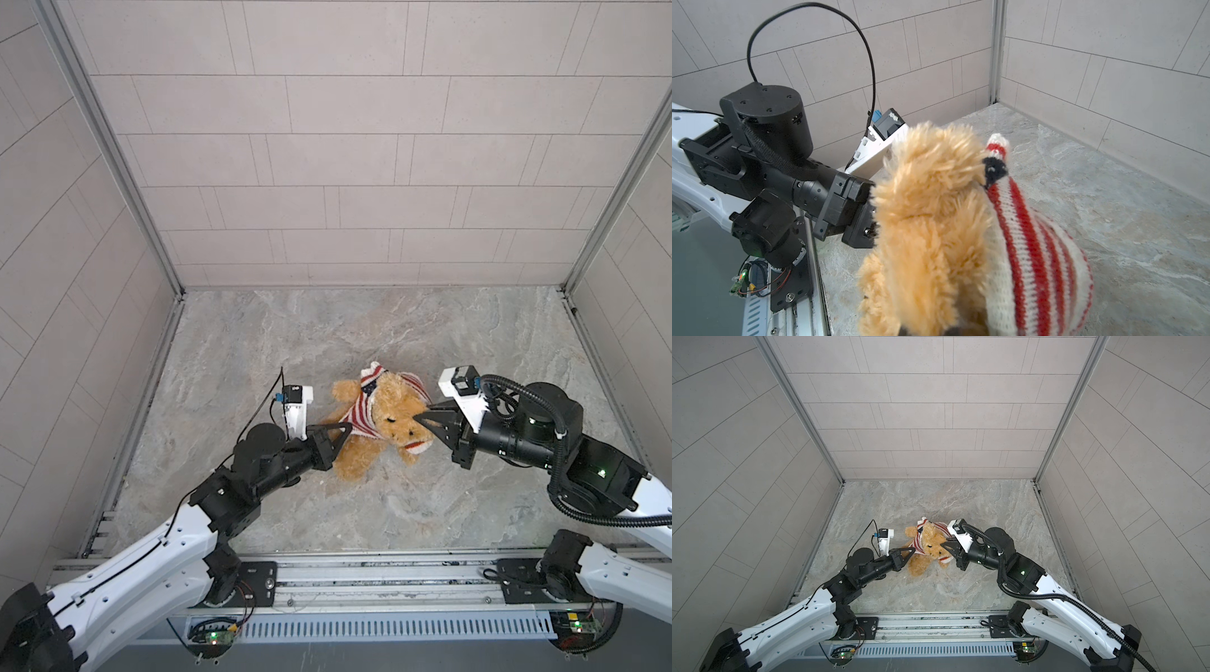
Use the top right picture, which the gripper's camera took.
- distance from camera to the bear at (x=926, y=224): 0.082 metres.
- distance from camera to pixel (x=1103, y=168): 0.582 metres.
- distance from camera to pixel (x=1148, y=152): 0.562 metres.
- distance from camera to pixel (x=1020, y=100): 0.832 metres.
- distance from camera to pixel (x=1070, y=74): 0.657 metres.
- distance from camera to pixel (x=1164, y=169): 0.548 metres.
